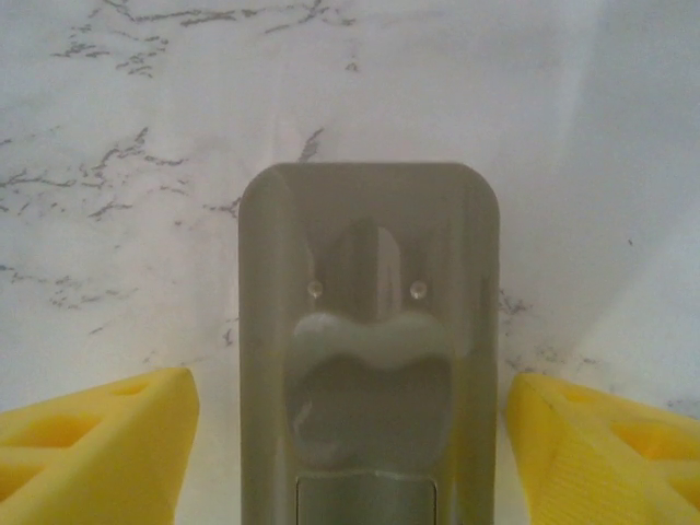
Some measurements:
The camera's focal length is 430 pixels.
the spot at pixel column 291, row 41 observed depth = 9.3 centimetres
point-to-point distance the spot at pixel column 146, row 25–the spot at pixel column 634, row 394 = 13.5 centimetres
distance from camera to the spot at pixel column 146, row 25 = 9.5 centimetres
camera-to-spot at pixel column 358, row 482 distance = 7.3 centimetres
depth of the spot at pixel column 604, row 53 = 9.0 centimetres
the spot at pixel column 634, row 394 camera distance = 9.2 centimetres
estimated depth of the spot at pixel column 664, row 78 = 9.0 centimetres
